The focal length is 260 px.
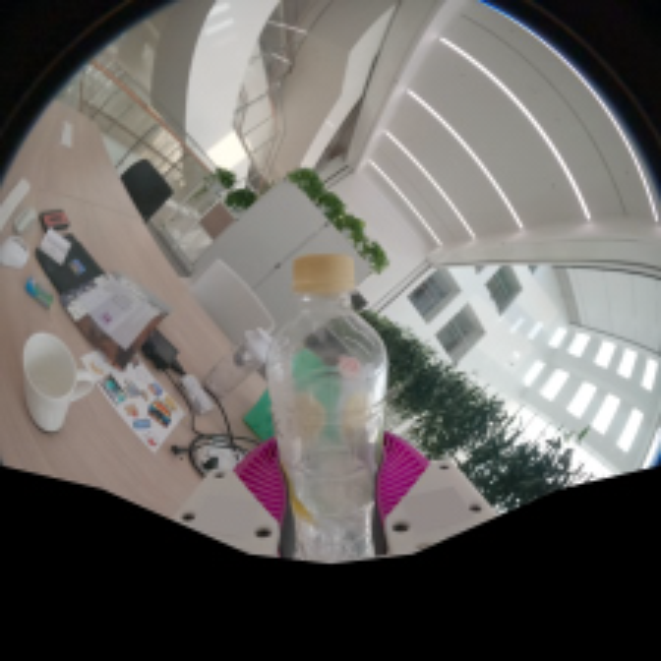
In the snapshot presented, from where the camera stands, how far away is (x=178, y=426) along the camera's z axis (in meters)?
0.404

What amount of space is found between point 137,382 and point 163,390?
67mm

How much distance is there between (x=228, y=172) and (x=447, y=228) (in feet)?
22.660

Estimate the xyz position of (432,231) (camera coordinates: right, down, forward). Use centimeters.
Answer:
(355.9, -341.3, 810.4)

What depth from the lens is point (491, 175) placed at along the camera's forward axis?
406.9 centimetres

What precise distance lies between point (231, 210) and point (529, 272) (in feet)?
21.655

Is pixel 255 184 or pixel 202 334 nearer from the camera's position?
pixel 202 334

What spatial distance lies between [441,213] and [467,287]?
2422 mm

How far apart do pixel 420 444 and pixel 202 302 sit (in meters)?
2.874

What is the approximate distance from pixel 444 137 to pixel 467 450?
612.9 centimetres

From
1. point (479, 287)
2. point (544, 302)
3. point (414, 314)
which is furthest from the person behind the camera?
point (414, 314)

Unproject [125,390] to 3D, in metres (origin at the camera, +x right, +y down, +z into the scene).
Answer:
(-0.360, 0.109, 0.333)

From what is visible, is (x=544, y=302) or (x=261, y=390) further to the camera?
(x=544, y=302)

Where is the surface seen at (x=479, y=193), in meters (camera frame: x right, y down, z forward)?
(3.672, -3.351, 4.911)

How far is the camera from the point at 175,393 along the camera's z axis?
46.1 cm

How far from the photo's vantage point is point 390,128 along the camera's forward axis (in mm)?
5206

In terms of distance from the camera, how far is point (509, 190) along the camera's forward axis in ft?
13.008

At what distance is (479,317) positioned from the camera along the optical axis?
21.013 ft

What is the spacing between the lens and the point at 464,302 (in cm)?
697.6

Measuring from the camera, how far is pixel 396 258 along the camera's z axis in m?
8.142

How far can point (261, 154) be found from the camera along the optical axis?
5.115 meters

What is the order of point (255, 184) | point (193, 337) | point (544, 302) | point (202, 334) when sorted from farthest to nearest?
1. point (255, 184)
2. point (544, 302)
3. point (202, 334)
4. point (193, 337)

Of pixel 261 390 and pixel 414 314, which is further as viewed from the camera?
pixel 414 314
